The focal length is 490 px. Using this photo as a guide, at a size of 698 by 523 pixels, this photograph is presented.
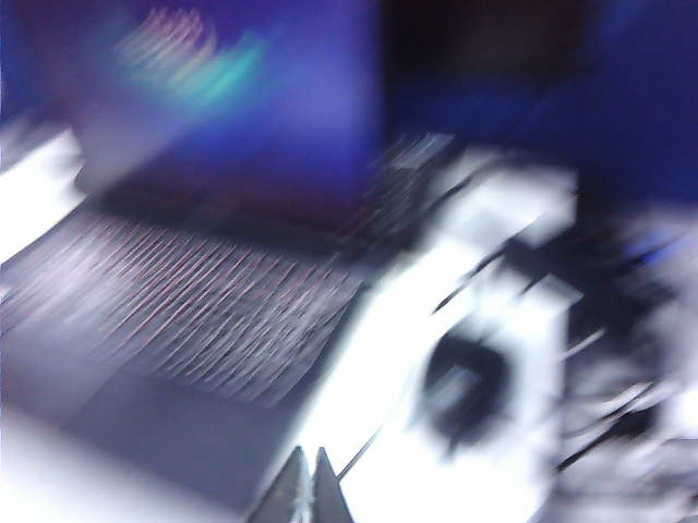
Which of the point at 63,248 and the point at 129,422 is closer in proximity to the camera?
the point at 129,422

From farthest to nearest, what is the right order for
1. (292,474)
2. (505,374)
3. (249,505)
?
(505,374)
(249,505)
(292,474)

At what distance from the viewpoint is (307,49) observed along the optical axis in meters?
0.337

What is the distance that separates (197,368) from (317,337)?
0.305 ft

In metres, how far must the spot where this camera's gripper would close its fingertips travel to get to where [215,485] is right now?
0.242

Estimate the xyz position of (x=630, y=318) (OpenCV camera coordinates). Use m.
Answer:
(0.219, 0.047, 0.396)

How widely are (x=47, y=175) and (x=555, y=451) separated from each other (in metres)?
0.709

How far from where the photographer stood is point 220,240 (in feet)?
1.561

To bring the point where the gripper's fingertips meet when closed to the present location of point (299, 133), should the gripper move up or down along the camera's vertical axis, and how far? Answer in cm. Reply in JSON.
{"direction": "up", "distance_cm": 13.3}

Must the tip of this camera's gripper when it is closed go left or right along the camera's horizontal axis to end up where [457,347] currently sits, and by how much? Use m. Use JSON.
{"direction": "right", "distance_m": 0.083}

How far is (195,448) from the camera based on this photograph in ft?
1.060

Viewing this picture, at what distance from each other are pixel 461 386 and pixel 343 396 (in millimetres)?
88

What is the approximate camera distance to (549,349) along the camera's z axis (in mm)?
389

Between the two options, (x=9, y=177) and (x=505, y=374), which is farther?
(x=9, y=177)

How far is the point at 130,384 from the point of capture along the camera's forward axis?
1.209ft

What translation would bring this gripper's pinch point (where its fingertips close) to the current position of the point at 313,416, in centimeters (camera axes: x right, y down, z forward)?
(-2.0, 7.3, 25.3)

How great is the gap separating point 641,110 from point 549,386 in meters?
0.368

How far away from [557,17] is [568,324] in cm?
24.3

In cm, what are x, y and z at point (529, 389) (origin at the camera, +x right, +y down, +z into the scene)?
(12.6, 9.4, 36.1)

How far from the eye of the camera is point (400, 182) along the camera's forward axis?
20.27 inches

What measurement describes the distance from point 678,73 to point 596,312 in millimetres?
307

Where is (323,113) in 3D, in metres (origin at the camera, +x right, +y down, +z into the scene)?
(-0.023, -0.106, 0.359)

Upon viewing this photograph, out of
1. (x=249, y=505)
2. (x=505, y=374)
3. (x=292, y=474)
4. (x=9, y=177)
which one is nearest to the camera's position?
(x=292, y=474)

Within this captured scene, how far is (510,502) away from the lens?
29.5 cm

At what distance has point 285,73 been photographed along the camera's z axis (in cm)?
35.2

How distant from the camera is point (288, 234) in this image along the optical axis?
440 millimetres
